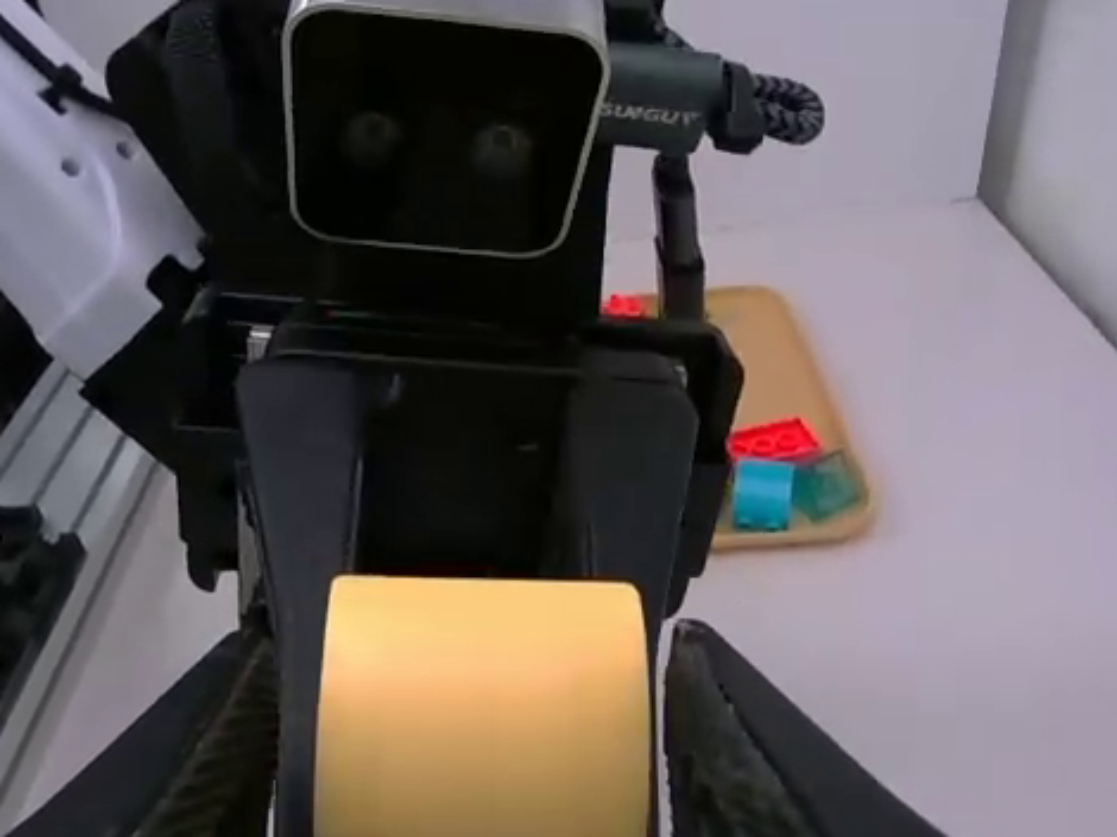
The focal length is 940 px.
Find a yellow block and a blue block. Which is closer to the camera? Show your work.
Yellow block: at (483, 716), depth ≈ 8.6 cm
Blue block: at (761, 483), depth ≈ 53.7 cm
Comparison: 8.6 < 53.7
Closer: yellow block
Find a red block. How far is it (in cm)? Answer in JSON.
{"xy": [783, 441], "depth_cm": 58.1}
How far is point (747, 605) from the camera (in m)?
0.51
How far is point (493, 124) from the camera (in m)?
0.13
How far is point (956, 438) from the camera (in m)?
0.58
